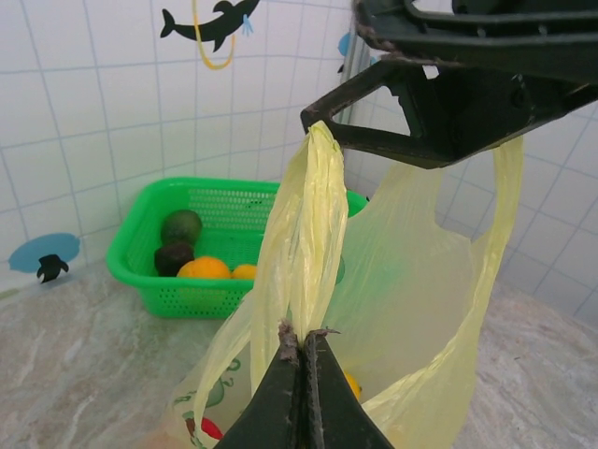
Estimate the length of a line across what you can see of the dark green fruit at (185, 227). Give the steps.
Real size ≈ 6.2 cm
Opposite edges: (162, 226), (202, 228)
Apparent size = √((202 − 162)² + (228 − 226)²) = 40 px
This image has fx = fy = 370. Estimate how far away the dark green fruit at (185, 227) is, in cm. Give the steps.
Distance from the camera = focal length × real size ÷ apparent size = 370 × 6.2 ÷ 40 = 57.4 cm
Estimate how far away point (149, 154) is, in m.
0.575
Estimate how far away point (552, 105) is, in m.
0.141
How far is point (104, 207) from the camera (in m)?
0.562
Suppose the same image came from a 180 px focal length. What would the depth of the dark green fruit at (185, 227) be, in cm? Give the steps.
Distance from the camera = focal length × real size ÷ apparent size = 180 × 6.2 ÷ 40 = 27.9 cm
